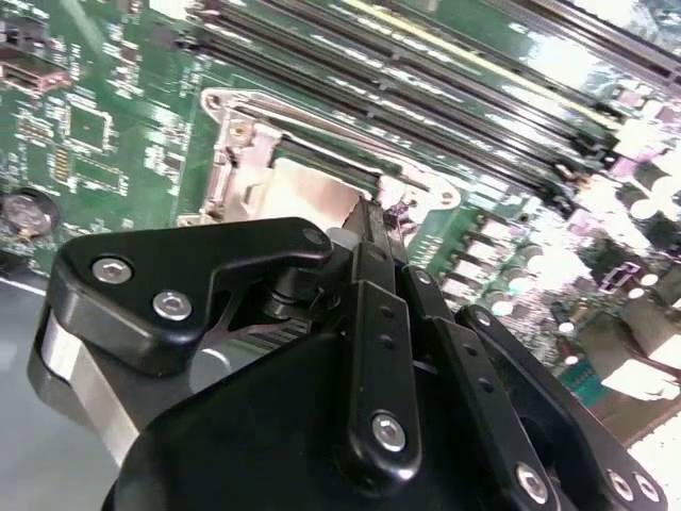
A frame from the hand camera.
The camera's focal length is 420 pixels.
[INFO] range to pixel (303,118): 15.0 centimetres
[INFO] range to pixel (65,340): 7.3 centimetres
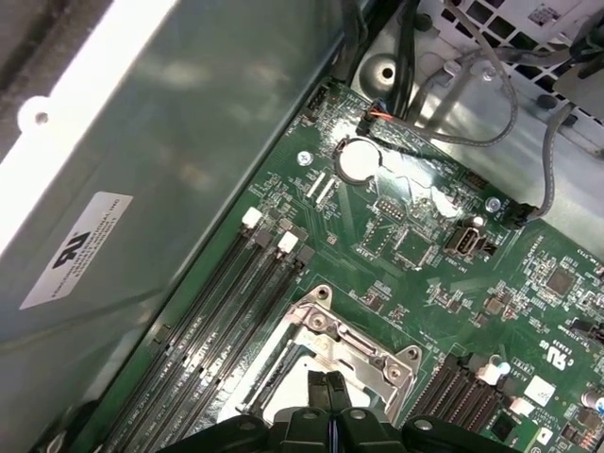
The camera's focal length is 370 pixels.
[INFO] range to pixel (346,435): 10.1 centimetres
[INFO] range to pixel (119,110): 6.6 centimetres
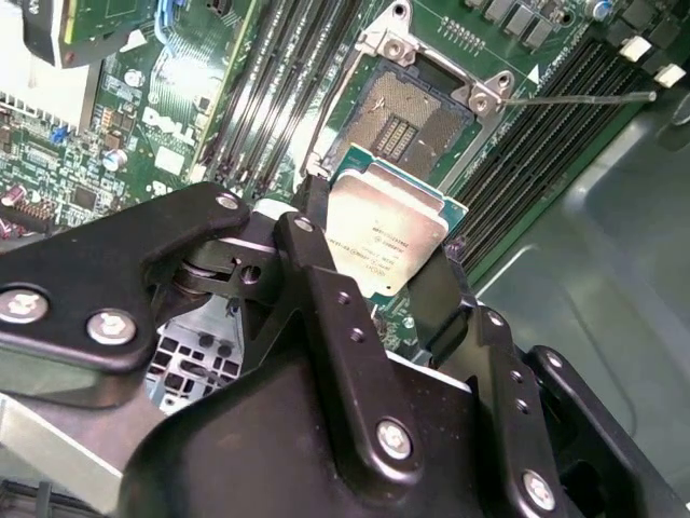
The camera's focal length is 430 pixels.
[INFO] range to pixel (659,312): 15.2 centimetres
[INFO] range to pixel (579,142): 20.2 centimetres
